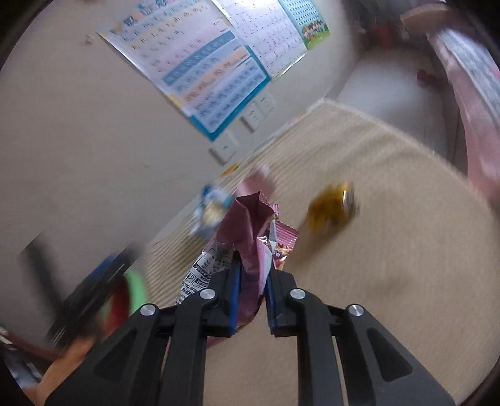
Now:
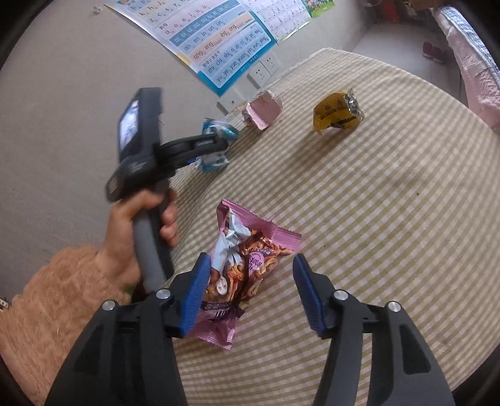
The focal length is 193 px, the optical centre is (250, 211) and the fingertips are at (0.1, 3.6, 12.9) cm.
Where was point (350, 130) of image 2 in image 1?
[343, 224]
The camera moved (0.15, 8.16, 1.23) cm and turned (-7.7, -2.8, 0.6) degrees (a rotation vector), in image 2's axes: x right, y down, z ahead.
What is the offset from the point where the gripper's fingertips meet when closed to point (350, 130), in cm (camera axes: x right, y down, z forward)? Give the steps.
Match in image 1: (343, 224)
Lens distortion: too large to triangulate
Estimated depth ≈ 18.6 cm
Right of the camera ≈ 11.5 cm
Down from the camera ≈ -9.3 cm
Offset = (right, down, depth) - fingertips = (11.5, -9.3, 18.6) - (0.1, 3.6, 12.9) = (11.4, -12.9, 5.7) cm
Would the fingertips close on that exact spot? no
